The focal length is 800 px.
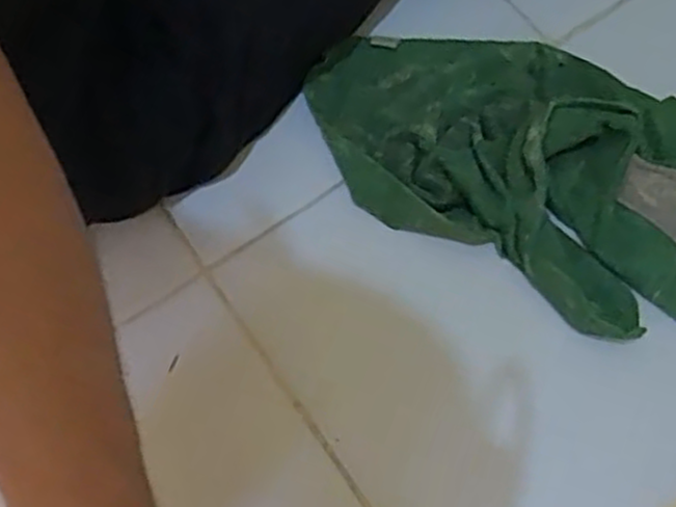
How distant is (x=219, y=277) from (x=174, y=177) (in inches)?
2.84

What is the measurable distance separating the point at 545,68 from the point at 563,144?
74mm

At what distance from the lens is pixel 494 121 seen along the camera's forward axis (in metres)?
0.531

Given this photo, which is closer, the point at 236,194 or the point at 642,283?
the point at 642,283

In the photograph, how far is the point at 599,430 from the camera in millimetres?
525

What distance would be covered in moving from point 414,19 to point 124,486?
39.5cm

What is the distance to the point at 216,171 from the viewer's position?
1.835ft

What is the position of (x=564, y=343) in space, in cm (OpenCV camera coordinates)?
(15.2, 6.0, 53.0)

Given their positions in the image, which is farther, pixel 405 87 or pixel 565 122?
pixel 405 87

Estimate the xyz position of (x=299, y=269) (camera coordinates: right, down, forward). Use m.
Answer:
(-0.026, 0.011, 0.540)

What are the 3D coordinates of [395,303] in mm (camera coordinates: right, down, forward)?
(37, 33, 525)

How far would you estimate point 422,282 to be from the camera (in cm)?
54.6

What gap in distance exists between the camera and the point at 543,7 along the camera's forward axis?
0.582 meters

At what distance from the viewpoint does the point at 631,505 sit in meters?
0.511

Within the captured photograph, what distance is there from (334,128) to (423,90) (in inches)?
2.69

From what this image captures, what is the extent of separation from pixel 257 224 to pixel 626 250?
24.4 centimetres

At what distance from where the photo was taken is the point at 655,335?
0.512 m

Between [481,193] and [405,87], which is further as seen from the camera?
[405,87]

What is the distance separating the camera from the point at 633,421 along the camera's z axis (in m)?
0.517

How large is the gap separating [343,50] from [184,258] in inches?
7.36

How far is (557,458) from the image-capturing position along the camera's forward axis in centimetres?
53.4
